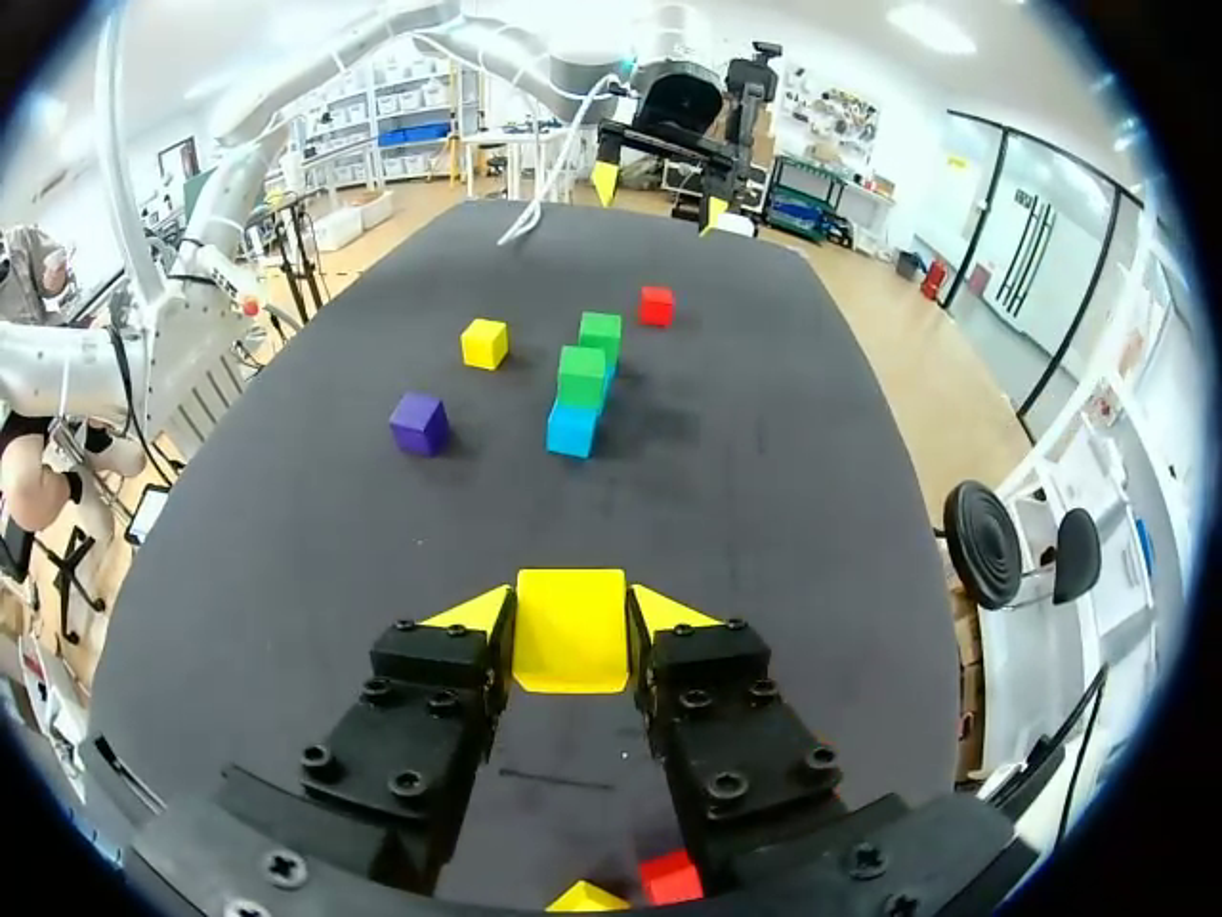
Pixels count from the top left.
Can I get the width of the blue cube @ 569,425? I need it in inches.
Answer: 1.2 in.
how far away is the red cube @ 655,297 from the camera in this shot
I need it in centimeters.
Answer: 38.8 cm.
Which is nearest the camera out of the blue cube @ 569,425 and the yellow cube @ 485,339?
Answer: The blue cube.
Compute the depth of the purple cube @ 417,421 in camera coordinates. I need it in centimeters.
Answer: 25.6 cm.
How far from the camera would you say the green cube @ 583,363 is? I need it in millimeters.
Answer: 259 mm.
